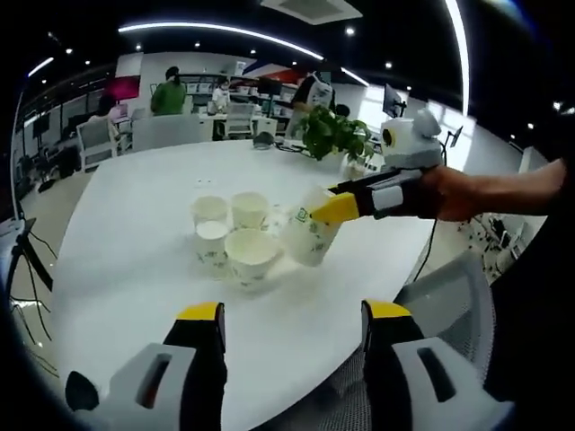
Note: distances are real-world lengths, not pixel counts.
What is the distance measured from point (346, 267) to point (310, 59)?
250.48 inches

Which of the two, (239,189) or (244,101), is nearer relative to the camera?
(239,189)

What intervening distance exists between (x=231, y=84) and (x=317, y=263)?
5932 millimetres

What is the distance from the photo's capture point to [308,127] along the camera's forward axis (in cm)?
83.6

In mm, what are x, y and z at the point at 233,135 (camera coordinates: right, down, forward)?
(-986, -1330, 2861)

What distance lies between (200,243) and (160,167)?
0.591 meters

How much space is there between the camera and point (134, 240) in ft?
0.990

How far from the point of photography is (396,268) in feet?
1.279

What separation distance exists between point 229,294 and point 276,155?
2.657 feet

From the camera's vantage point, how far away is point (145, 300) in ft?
0.697

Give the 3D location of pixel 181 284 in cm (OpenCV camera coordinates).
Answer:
(-18.5, 11.5, 26.1)

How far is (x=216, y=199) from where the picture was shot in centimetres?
34.2

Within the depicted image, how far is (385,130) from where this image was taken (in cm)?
20.8

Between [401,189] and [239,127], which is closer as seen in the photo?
[401,189]

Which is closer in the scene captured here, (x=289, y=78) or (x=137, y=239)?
(x=137, y=239)

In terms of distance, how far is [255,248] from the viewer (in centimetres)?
26.4

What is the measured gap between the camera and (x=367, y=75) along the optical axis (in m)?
4.316

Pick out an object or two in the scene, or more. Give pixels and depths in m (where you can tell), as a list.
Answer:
- potted plant [328,130]: 0.755 m
- white table [117,224]
- grey mesh chair [449,296]
